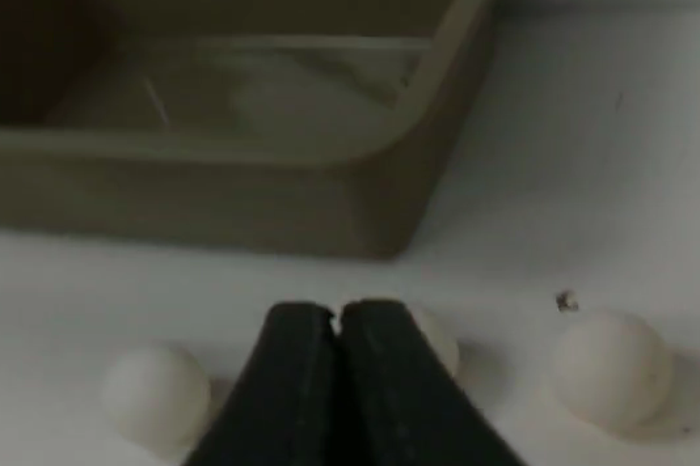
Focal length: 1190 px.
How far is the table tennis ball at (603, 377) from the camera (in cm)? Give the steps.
True span ~ 3.8 cm
Edge pixels: (570, 411), (652, 330)
Apparent span = sqrt((652 - 570)**2 + (411 - 330)**2) = 115 px
Depth = focal length * true span / apparent span = 1190 * 3.8 / 115 = 39.3 cm
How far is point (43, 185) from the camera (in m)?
0.524
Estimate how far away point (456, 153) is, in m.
0.553
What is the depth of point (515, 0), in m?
0.629
